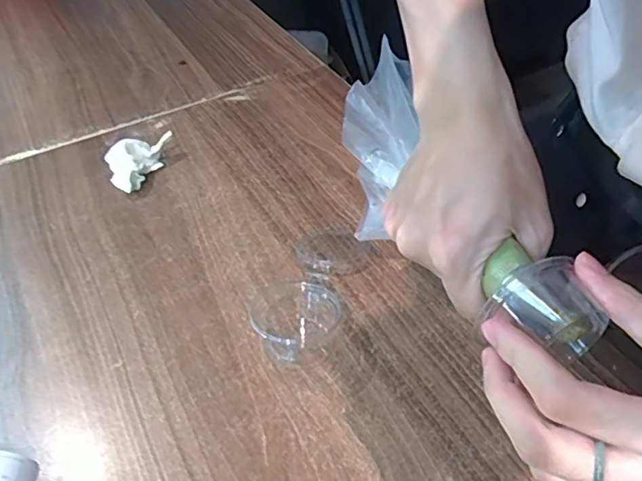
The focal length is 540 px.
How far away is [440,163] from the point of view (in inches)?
11.27

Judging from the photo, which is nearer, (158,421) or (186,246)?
(158,421)

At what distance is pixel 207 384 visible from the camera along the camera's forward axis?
0.361 metres

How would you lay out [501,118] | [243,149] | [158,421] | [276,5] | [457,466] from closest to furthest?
[501,118]
[457,466]
[158,421]
[243,149]
[276,5]

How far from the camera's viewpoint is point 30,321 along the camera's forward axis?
40.7cm

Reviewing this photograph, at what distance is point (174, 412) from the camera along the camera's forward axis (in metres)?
0.350

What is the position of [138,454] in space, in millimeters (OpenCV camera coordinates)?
(-109, 129, 334)

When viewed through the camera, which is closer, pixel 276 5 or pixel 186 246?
pixel 186 246

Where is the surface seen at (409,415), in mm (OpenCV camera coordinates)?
(56, 111, 336)

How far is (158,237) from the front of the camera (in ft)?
1.512

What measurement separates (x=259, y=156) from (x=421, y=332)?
0.249 meters

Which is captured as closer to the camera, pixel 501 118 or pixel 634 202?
pixel 501 118

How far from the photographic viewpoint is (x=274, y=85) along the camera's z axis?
0.627 metres

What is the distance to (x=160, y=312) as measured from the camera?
1.332 ft

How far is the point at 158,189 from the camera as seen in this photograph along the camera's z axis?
1.658 ft

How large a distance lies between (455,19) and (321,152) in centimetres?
26.0

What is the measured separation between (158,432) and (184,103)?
37.8cm

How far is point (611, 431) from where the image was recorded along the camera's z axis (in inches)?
7.36

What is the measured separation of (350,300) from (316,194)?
124mm

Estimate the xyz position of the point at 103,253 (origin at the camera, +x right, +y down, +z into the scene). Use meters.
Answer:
(-0.175, 0.010, 0.450)

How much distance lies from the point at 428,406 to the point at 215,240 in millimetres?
220

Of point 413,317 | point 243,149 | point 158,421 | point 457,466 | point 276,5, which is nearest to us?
point 457,466

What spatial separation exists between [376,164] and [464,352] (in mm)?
143
